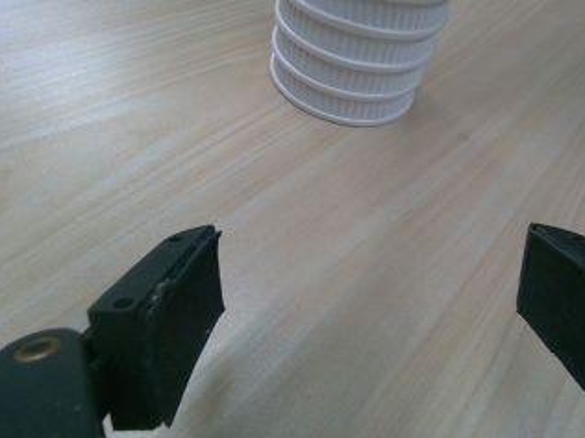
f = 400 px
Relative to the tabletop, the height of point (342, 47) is 0.038 m.
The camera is 0.125 m above the tabletop.
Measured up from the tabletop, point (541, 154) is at 0.000 m.
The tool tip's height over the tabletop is 0.033 m.
